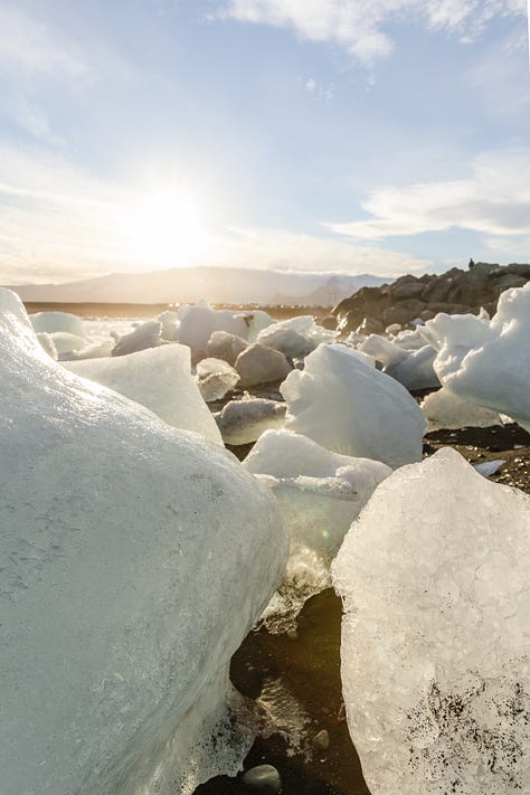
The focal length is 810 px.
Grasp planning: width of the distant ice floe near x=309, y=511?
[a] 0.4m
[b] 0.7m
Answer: a
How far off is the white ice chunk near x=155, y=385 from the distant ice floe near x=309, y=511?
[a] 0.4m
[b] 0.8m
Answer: b
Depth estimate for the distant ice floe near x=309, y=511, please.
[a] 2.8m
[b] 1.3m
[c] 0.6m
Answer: a
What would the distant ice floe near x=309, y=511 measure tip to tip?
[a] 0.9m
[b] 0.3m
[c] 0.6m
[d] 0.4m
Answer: c
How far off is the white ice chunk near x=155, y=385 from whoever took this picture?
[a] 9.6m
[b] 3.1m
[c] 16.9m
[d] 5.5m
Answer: b
